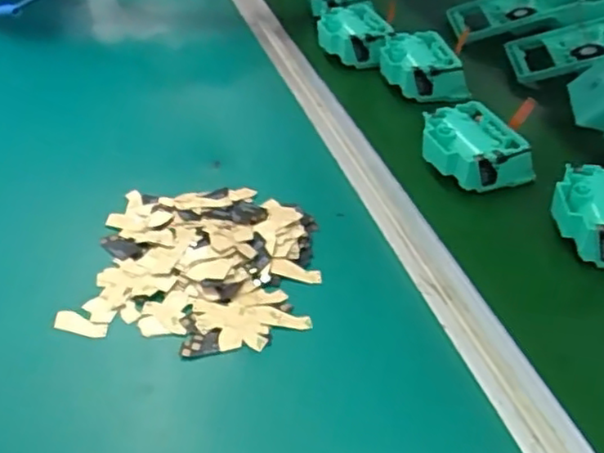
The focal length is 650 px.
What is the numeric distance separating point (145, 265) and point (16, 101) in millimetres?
319

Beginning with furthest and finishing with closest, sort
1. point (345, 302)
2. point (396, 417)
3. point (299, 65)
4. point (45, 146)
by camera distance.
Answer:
1. point (299, 65)
2. point (45, 146)
3. point (345, 302)
4. point (396, 417)

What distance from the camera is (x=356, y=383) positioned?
383 mm

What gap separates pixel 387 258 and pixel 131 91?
35.1 cm

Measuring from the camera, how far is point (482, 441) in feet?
1.16

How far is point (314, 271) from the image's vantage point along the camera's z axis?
0.44 metres

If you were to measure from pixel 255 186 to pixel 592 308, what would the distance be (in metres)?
0.26

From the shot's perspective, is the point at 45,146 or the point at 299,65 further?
the point at 299,65

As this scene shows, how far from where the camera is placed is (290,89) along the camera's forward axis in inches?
25.37

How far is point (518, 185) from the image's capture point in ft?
1.74

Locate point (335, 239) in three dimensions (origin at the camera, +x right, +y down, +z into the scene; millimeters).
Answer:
(24, 9, 475)

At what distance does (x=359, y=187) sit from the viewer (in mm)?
522

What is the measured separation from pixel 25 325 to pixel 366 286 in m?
0.22

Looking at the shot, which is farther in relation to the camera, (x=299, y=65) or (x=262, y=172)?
(x=299, y=65)

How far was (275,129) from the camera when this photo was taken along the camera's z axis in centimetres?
58.1

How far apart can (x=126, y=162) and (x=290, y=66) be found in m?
0.21

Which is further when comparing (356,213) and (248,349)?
(356,213)

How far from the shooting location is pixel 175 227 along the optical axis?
0.47 metres

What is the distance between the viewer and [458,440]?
355 mm

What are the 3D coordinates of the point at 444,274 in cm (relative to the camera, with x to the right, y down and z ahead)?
(9.7, 3.3, 44.4)

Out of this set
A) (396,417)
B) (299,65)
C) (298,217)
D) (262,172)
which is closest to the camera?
(396,417)

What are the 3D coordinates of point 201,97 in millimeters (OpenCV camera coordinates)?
(-99, -127, 641)

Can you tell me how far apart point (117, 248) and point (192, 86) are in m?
0.26
